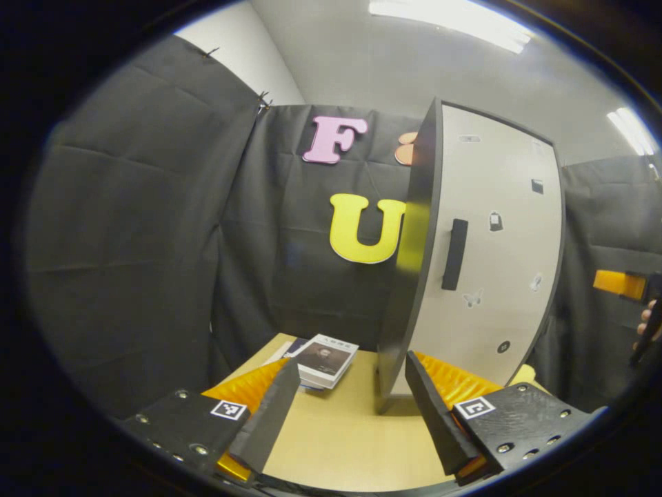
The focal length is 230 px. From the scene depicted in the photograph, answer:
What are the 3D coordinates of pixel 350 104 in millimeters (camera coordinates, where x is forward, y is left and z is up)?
(2252, -196, 2087)

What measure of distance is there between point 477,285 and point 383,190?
0.756 meters

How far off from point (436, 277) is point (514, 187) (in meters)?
0.298

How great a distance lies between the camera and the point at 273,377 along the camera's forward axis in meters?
0.113

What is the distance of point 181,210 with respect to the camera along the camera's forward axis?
2.254 feet

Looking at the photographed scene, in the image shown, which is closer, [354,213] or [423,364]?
[423,364]

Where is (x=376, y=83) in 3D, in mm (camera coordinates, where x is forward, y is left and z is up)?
(1977, -490, 2342)

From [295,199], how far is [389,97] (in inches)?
92.60

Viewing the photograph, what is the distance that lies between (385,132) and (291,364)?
4.119 ft

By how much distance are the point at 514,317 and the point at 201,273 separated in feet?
3.550

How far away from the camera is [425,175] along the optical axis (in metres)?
0.467

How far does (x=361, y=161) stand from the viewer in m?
1.030

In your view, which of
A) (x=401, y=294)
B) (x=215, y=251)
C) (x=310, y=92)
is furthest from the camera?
(x=310, y=92)

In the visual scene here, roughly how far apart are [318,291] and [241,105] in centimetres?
115.2

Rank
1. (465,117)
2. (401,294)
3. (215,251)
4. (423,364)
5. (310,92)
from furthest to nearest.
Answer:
(310,92)
(215,251)
(401,294)
(465,117)
(423,364)

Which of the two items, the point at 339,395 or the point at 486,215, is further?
the point at 339,395

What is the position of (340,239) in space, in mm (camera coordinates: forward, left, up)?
(998, -42, 44)

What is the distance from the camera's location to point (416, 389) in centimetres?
10.2

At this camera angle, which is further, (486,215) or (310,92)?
(310,92)

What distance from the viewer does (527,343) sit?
33.9 centimetres

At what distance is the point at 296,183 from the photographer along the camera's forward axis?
1018 mm

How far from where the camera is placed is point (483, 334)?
365mm

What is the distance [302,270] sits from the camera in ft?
3.273
